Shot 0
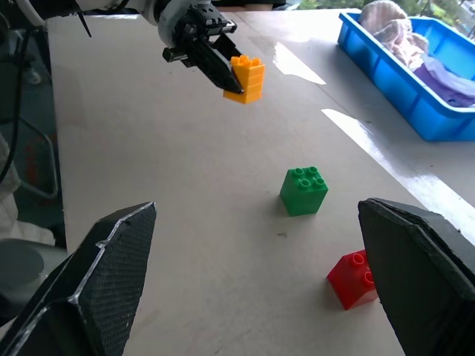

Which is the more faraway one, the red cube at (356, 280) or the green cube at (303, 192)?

The green cube.

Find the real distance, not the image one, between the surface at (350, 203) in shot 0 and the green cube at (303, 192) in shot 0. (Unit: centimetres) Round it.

They're about 7 cm apart.

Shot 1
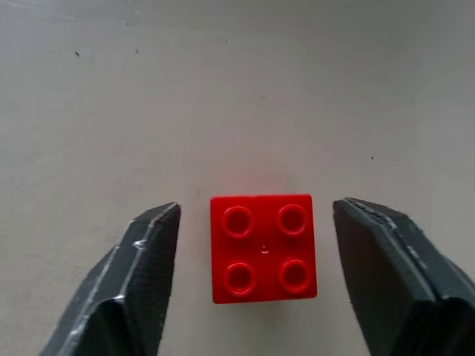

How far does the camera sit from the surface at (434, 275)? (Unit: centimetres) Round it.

Around 6 cm.

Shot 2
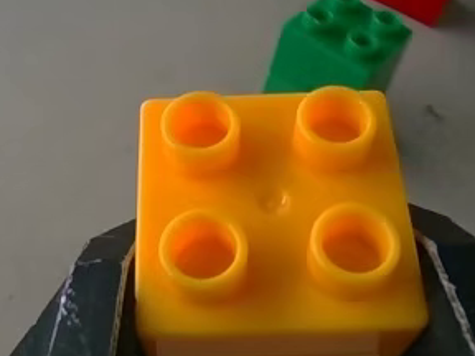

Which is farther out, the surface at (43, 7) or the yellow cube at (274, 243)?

Looks like the surface at (43, 7).

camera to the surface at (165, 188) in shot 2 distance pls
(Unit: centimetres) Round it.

Its depth is about 8 cm.

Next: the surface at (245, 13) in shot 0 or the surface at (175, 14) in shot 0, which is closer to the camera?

It's the surface at (175, 14) in shot 0.

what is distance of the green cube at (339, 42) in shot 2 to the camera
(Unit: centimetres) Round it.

Roughly 19 cm from the viewpoint.

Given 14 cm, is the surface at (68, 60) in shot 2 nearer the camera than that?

No.

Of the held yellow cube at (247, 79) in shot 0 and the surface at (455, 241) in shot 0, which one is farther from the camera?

The held yellow cube at (247, 79) in shot 0 is the farther one.

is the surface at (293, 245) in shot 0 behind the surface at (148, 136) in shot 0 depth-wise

No.

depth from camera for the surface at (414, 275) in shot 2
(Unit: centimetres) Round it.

Somewhere near 8 cm.

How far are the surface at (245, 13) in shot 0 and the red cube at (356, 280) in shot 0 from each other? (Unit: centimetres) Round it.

I get 64 cm.

